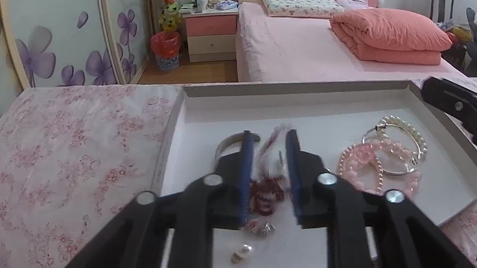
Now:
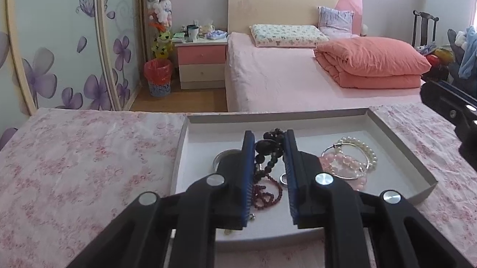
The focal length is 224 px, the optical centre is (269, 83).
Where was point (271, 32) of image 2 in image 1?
[285, 1]
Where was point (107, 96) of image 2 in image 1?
[111, 72]
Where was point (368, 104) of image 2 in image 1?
[389, 79]
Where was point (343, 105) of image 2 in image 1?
[363, 79]
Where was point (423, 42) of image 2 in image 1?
[440, 19]
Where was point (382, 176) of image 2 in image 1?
[435, 170]
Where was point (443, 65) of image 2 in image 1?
[460, 45]
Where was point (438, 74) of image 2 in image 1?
[455, 53]
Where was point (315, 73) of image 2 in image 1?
[331, 44]
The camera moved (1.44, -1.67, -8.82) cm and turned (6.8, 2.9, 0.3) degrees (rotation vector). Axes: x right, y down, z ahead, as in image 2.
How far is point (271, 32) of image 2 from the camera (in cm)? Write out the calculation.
In image 1: (285, 1)
Lens distortion: small
Corrected for the turn = (285, 1) rotated by (-6.8, -2.9, -0.3) degrees = (273, 30)
Shift in x = 273 - 271 = 2 px, too small to triangulate
Depth by eye ~ 190.6 cm
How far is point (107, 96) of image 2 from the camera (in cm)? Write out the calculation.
In image 1: (111, 72)
Lens distortion: too large to triangulate
Depth by eye ~ 125.6 cm
